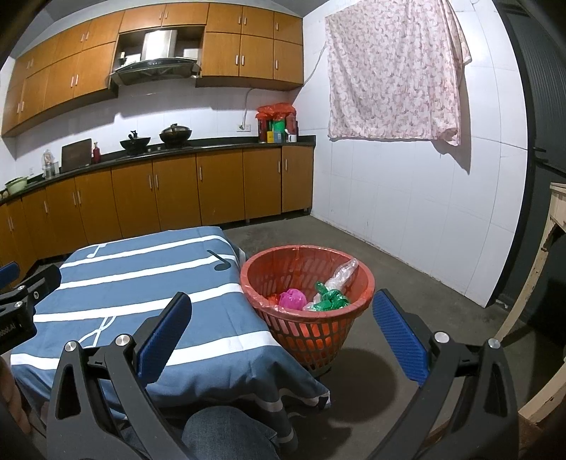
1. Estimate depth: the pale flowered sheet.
The pale flowered sheet sits about 1066 millimeters away.
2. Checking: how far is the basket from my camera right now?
It's about 338 millimeters away.
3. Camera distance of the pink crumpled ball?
Roughly 429 millimeters.
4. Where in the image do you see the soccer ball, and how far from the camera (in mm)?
I'd need a view that shows the soccer ball, and this one doesn't.
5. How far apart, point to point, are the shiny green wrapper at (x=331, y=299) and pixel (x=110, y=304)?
447 millimeters or so.
